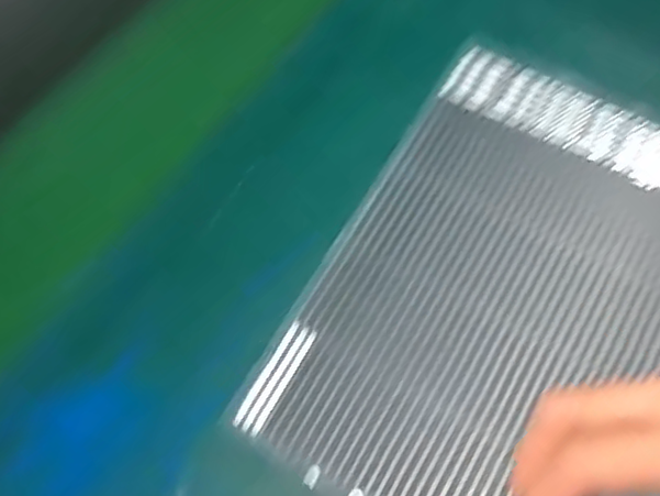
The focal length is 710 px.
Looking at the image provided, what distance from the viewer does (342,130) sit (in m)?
0.575

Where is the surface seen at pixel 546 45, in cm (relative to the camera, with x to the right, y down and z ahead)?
(16.6, -15.4, 51.1)

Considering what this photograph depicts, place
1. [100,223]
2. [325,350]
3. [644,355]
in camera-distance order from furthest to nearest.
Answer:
[100,223]
[325,350]
[644,355]

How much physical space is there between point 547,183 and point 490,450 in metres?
0.174

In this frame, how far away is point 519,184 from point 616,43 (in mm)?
143

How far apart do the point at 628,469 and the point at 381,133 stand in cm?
37.5

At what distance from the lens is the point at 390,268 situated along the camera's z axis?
17.92 inches

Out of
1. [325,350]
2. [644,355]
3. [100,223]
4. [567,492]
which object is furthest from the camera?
[100,223]

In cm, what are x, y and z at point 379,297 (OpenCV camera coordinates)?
(3.5, 3.1, 45.0)

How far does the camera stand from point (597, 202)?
43.2cm

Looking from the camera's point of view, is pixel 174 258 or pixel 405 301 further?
pixel 174 258

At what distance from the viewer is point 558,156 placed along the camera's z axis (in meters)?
0.451

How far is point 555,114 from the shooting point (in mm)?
460

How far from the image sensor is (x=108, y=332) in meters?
0.520

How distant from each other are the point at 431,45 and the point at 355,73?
0.066 metres

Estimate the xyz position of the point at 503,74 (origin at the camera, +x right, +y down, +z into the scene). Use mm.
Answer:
(123, -122, 477)

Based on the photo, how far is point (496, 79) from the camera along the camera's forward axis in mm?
477

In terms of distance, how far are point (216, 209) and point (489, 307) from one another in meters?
0.239

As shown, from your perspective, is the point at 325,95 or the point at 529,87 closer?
the point at 529,87

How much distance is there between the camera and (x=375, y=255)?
45.9 cm

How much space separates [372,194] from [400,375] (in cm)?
12.2

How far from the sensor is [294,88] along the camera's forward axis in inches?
22.93
